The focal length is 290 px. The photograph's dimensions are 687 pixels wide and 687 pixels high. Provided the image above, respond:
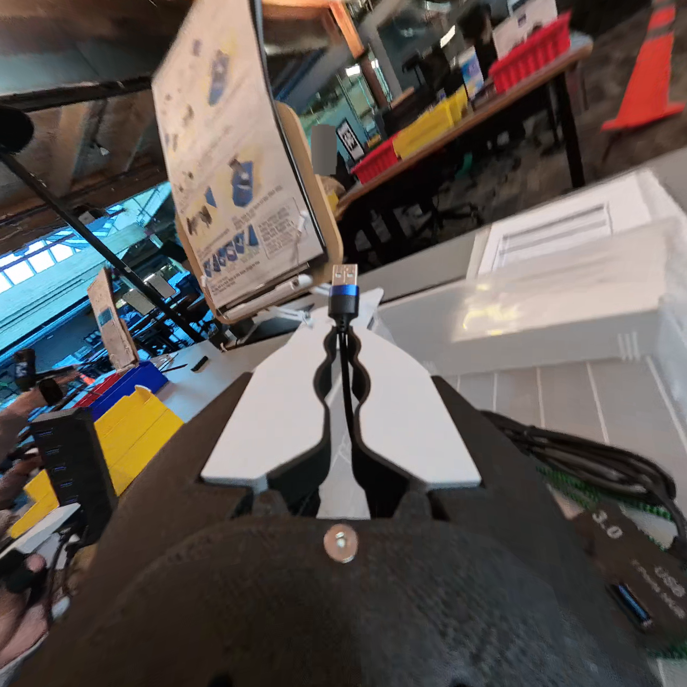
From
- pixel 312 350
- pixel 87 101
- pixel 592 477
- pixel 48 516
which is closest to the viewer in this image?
pixel 312 350

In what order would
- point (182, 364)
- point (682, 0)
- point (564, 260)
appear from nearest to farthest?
point (564, 260)
point (182, 364)
point (682, 0)

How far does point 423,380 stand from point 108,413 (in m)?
0.865

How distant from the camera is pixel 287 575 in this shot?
46 mm

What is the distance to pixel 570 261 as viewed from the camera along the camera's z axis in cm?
20.1

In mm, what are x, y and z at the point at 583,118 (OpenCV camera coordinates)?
(2221, -2082, 2673)

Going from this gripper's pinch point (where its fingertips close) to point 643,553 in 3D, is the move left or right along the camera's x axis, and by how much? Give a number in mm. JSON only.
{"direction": "right", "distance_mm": 133}

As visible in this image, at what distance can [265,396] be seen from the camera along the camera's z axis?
3.41 inches

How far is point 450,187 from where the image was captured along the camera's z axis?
3.339m

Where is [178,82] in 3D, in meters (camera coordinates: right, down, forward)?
(-0.276, -0.436, 0.482)

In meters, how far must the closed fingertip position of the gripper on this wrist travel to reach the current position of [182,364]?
1.212

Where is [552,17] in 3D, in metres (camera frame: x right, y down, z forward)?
(0.952, -1.480, 1.309)

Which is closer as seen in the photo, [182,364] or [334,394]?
[334,394]

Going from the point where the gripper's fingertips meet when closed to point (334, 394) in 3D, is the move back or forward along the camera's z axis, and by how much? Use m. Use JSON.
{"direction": "forward", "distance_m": 0.214}

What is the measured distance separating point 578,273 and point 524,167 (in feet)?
10.423

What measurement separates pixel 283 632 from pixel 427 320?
0.259 m

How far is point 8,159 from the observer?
1354mm

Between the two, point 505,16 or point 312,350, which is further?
point 505,16

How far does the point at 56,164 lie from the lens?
451.9 cm

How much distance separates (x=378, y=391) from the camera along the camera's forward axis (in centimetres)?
9.0

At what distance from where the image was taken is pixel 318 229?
1.220 feet

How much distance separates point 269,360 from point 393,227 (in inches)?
87.16

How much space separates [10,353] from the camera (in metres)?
4.756

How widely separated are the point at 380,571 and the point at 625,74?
15.898ft

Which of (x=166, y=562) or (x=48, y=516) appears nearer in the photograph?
(x=166, y=562)

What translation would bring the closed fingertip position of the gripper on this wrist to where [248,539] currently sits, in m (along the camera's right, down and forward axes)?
(-0.016, 0.041, -0.095)

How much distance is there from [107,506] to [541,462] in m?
0.466
